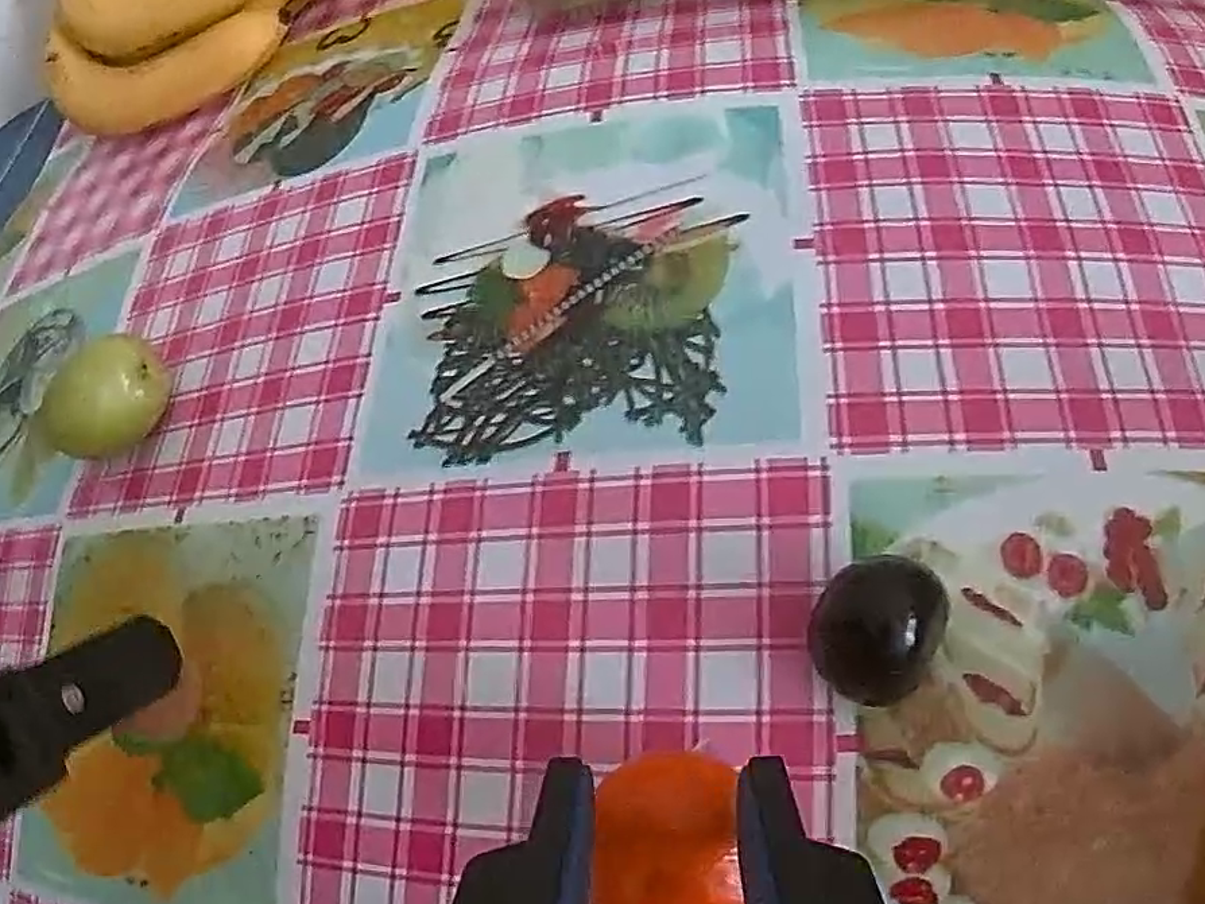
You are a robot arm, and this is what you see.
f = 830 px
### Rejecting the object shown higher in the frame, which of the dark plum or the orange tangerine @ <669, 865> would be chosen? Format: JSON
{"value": "the orange tangerine"}

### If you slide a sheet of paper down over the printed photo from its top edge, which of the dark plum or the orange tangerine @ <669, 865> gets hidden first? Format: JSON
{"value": "the dark plum"}

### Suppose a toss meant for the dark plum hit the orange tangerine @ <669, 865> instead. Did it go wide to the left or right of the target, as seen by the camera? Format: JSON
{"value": "left"}

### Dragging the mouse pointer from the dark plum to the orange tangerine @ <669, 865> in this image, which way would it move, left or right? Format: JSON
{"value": "left"}

